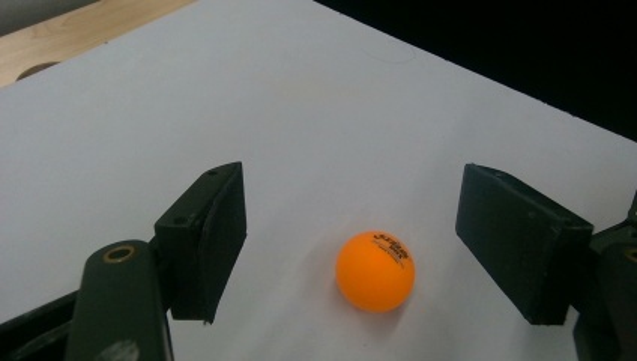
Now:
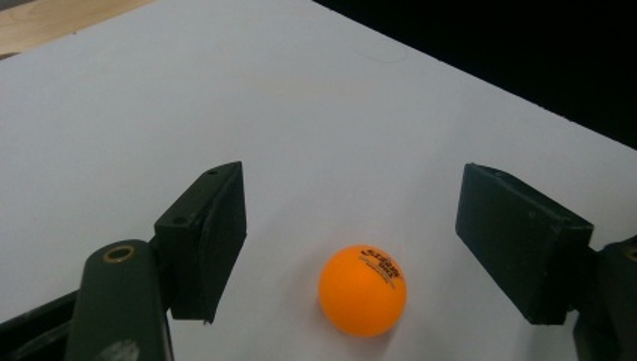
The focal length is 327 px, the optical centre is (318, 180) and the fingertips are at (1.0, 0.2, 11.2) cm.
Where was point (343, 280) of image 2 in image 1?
[358, 261]
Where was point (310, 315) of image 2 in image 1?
[327, 294]
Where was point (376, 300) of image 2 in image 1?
[387, 279]
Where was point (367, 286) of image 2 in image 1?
[379, 267]
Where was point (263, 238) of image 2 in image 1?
[271, 231]
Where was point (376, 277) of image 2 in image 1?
[387, 258]
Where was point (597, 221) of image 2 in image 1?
[597, 211]
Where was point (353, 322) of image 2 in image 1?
[367, 298]
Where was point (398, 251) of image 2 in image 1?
[407, 237]
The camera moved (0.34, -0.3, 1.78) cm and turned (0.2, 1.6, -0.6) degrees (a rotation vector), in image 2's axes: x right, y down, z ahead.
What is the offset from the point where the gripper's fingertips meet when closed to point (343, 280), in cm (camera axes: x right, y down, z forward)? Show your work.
Match in image 1: (358, 261)
Lens distortion: small
Without the rotation = (358, 261) rotated by (-0.2, -1.6, 0.6) degrees = (348, 262)
Shift in y = 262 - 280 = -18 px
Pixels from centre = 262 - 180 = 82 px
Depth = (focal length * move down - pixels from centre * move ahead) / shift = (327 * (-0.3) - 82 * 1.78) / (-18) = (-98.1 - 145.96) / (-18) = -244.06 / (-18) = 13.6 cm
Right of the camera = (x - centre x) * depth / focal length = (343 - 318) * 13.6 / 327 = 1.0 cm
Down from the camera = (y - centre y) * depth / focal length = (280 - 180) * 13.6 / 327 = 4.2 cm
Offset = (right, down, depth) - fingertips = (1.0, 4.2, 13.6) - (1.0, 0.2, 11.2) = (0.0, 4.0, 2.4) cm
Between the fingers? no
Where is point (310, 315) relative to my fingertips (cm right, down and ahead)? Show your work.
Match in image 1: (327, 294)
Lens distortion: small
Without the rotation = (327, 294) rotated by (-0.2, -1.6, 0.6) degrees = (317, 295)
Shift in y = 295 - 315 = -20 px
Pixels from centre = 295 - 180 = 115 px
Depth = (focal length * move down - pixels from centre * move ahead) / shift = (327 * (-0.3) - 115 * 1.78) / (-20) = (-98.1 - 204.7) / (-20) = -302.8 / (-20) = 15.1 cm
Right of the camera = (x - centre x) * depth / focal length = (310 - 318) * 15.1 / 327 = -0.4 cm
Down from the camera = (y - centre y) * depth / focal length = (315 - 180) * 15.1 / 327 = 6.2 cm
Offset = (right, down, depth) - fingertips = (-0.4, 6.2, 15.1) - (1.0, 0.2, 11.2) = (-1.4, 6.0, 3.9) cm
Between the fingers? no
